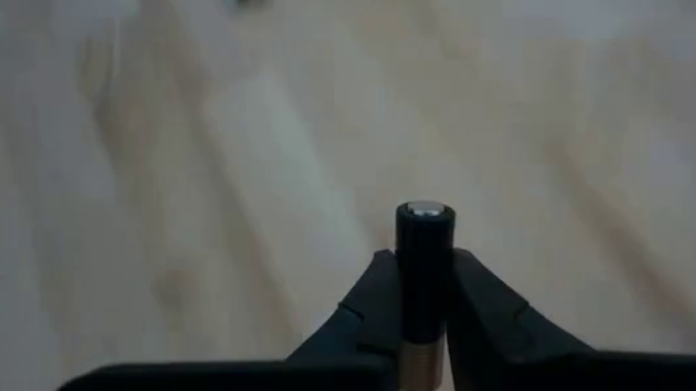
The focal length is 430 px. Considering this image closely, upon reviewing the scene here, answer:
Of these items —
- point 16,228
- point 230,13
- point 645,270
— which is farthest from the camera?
point 230,13

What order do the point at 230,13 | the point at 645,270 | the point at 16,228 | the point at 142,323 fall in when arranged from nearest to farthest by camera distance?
the point at 645,270
the point at 142,323
the point at 16,228
the point at 230,13

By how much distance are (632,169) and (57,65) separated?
30.1cm

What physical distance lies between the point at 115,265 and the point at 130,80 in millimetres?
101

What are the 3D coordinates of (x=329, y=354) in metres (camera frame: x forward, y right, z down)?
(0.059, -0.002, 0.022)

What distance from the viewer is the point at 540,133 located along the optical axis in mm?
189

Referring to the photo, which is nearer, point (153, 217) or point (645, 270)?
point (645, 270)

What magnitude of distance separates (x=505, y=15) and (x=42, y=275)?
10.07 inches

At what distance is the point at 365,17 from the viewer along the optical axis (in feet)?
0.751

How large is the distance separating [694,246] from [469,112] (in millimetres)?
108

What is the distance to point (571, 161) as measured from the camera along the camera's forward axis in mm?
182

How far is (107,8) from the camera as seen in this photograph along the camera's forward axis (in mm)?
261

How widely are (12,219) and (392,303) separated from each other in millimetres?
222

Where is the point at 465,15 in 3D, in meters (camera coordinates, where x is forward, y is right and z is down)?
(0.219, 0.062, -0.094)

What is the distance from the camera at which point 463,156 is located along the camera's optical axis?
0.192 metres

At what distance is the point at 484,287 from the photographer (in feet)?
0.261

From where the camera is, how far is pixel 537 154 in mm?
186

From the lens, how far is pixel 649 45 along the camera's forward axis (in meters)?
0.196

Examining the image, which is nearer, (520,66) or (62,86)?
(520,66)

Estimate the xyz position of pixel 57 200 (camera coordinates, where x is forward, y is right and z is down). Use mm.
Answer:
(218, -140, 3)

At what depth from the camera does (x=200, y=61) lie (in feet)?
0.772

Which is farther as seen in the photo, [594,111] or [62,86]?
[62,86]

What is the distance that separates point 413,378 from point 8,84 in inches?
10.87
